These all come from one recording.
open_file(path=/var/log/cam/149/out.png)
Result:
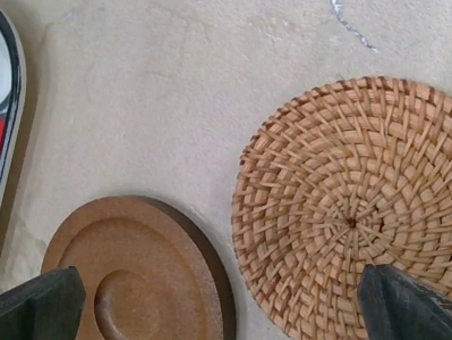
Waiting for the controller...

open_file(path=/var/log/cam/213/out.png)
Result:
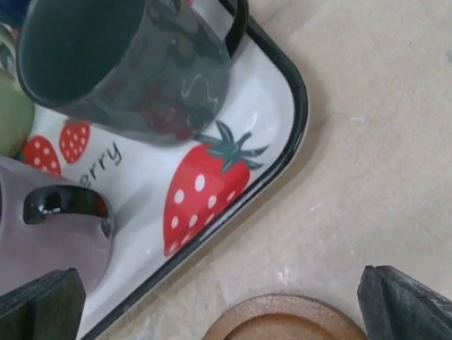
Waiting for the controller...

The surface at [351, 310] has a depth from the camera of twenty-three centimetres.
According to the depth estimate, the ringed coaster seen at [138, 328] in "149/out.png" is twenty-three centimetres from the camera.
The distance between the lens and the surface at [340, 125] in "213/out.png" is twenty-six centimetres.
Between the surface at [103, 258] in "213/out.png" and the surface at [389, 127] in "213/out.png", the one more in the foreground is the surface at [389, 127] in "213/out.png".
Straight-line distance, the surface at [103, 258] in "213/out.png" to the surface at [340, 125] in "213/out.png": seventeen centimetres.
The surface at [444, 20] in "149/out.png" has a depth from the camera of seventeen centimetres.
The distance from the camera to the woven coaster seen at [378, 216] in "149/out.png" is seventeen centimetres.
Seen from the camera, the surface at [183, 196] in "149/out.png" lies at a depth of twenty-two centimetres.
